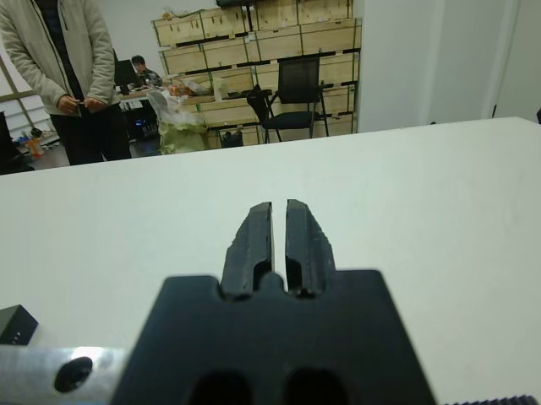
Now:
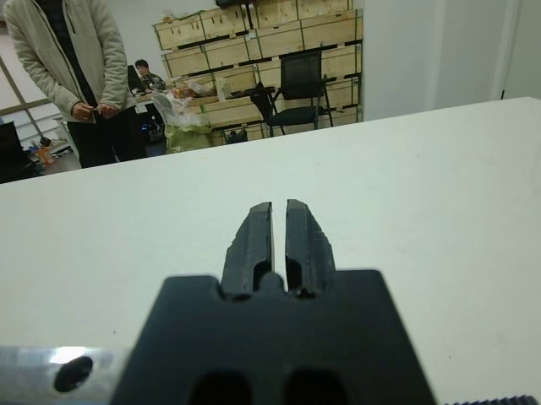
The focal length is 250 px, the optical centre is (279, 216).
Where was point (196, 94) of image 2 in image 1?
[192, 93]
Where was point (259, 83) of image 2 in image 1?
[257, 85]
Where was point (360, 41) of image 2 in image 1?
[358, 50]
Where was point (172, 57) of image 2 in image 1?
[169, 54]
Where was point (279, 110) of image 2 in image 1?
[275, 114]
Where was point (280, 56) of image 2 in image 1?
[278, 60]
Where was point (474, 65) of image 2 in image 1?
[468, 79]
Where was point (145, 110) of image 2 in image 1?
[141, 105]
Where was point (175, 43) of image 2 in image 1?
[174, 40]
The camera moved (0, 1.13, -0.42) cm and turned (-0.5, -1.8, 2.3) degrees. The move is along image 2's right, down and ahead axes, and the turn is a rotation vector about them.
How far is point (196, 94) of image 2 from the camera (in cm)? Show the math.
In image 1: (192, 93)
Lens distortion: small
With the camera's turn undone = (192, 93) rotated by (0.5, 1.8, -2.3) degrees = (196, 95)
Shift in y = 95 - 94 = 1 px, too small to triangulate
Depth by eye ≈ 294.6 cm
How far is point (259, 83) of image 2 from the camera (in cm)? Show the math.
In image 1: (257, 85)
Lens distortion: small
With the camera's turn undone = (257, 85) rotated by (0.5, 1.8, -2.3) degrees = (260, 83)
Shift in x = 260 - 259 = 1 px, too small to triangulate
Depth by eye ≈ 284.9 cm
